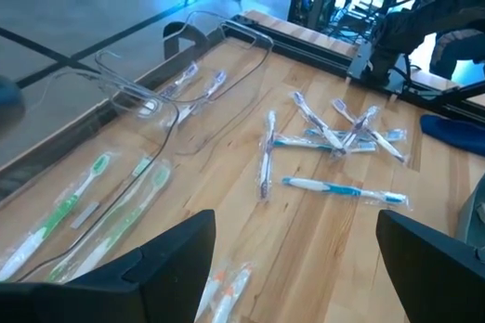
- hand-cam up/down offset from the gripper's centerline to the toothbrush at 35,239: down: 5.0 inches
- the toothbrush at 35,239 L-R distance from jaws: left: 10.6 inches
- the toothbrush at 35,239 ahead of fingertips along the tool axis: 7.1 inches
